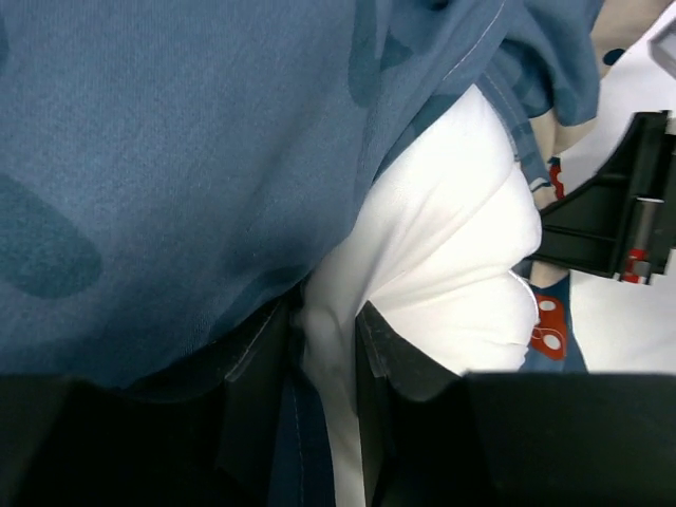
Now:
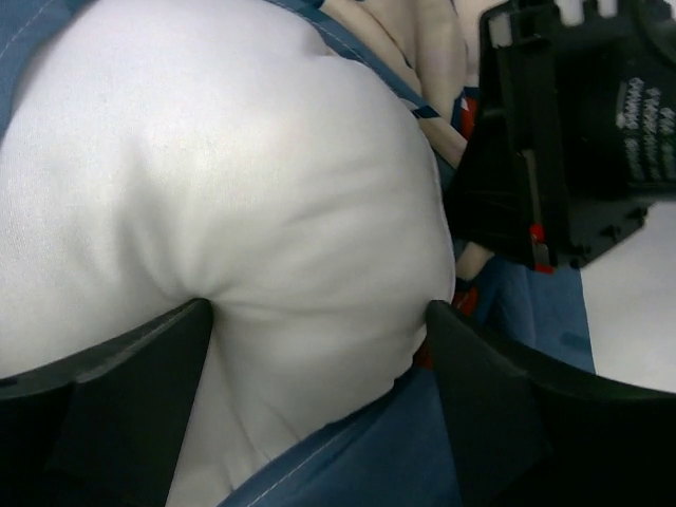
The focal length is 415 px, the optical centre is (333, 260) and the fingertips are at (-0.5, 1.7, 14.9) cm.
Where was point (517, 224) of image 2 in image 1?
[610, 249]
